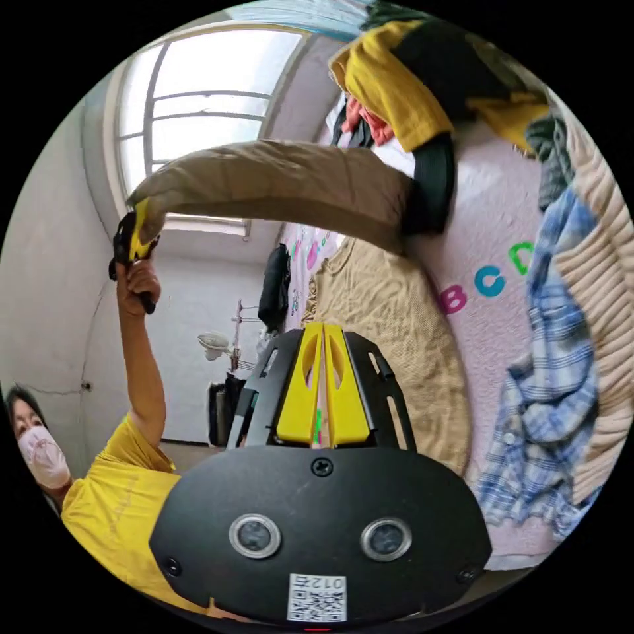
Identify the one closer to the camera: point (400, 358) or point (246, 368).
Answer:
Point (400, 358).
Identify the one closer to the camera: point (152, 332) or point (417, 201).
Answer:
Point (417, 201).
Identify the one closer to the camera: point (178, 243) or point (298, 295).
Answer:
Point (298, 295).
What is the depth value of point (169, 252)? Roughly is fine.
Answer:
8ft.
